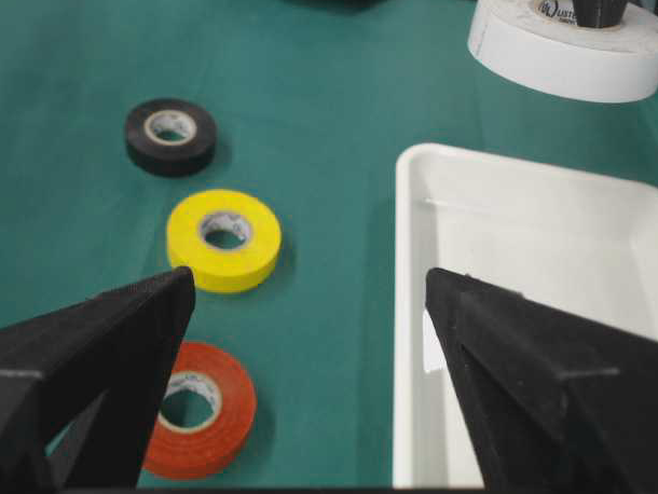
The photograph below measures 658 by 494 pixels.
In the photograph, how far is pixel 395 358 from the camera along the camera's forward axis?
0.40 metres

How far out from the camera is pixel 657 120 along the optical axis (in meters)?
0.67

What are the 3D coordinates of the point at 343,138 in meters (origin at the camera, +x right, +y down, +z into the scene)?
(0.012, -0.088, 0.571)

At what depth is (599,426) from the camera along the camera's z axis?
0.255 feet

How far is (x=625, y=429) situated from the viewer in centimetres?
7.8

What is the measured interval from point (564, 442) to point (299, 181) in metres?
0.45

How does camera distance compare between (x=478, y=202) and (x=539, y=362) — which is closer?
(x=539, y=362)

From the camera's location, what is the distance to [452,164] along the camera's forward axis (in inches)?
20.49

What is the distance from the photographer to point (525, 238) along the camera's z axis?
534 millimetres

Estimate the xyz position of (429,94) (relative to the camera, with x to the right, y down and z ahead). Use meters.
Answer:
(0.091, -0.137, 0.631)

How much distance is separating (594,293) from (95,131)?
388 millimetres

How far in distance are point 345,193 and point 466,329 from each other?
40.7 cm

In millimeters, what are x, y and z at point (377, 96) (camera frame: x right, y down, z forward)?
(42, -132, 614)

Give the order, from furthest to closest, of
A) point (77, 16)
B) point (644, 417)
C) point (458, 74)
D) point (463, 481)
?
point (458, 74) > point (77, 16) > point (463, 481) > point (644, 417)

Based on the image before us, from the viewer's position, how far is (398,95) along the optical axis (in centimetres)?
62.1

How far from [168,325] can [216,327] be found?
0.30 metres

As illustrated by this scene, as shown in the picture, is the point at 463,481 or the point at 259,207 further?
the point at 259,207

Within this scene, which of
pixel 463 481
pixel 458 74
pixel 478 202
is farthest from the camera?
pixel 458 74

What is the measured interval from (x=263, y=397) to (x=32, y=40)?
37.0 cm

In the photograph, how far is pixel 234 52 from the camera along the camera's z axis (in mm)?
617

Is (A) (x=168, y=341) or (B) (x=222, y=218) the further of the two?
(B) (x=222, y=218)

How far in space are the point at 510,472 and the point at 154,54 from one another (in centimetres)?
54.9

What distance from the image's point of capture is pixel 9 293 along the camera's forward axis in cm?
41.9
